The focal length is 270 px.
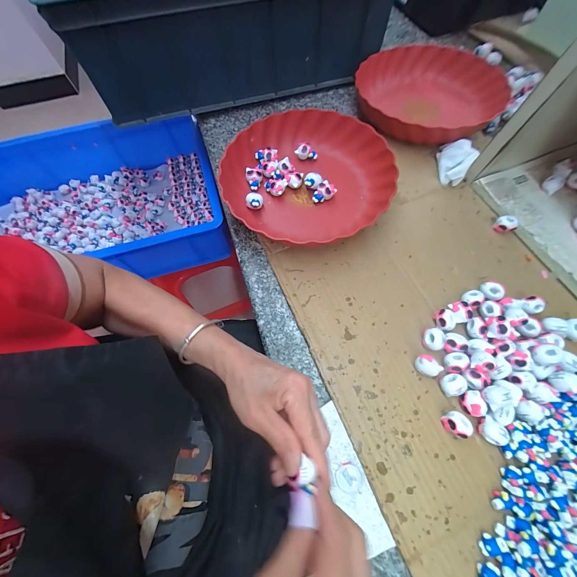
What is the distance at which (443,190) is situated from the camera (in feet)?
1.36

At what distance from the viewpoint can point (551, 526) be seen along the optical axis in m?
0.24

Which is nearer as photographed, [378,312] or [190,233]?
[378,312]

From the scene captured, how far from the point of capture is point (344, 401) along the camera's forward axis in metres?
0.30

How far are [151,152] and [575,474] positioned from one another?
3.336ft

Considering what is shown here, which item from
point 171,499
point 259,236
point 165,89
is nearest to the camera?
point 171,499

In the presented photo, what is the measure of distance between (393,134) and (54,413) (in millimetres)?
525

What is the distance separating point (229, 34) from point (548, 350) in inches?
23.20

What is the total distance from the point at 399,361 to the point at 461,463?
0.11m

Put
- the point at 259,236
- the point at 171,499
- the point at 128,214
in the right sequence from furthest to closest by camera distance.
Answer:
the point at 128,214, the point at 259,236, the point at 171,499

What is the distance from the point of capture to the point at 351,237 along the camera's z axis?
387 millimetres

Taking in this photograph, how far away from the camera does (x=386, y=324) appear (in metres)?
0.34

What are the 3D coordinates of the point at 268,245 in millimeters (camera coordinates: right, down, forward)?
(-29, -62, 390)

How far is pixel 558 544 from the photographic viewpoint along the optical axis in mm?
234

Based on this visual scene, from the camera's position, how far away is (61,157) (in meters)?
0.73

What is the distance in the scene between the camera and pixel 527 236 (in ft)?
1.22

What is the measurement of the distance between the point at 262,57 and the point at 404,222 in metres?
0.35

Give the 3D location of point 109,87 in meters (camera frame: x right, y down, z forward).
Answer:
(-0.284, -0.320, 0.425)

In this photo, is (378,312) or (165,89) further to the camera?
(165,89)

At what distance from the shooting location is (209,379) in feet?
1.19

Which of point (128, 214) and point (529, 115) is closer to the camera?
point (529, 115)

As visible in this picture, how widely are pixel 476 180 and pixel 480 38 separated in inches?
16.72

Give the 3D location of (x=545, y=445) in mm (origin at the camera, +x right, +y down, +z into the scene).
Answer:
(264, 161, 275)
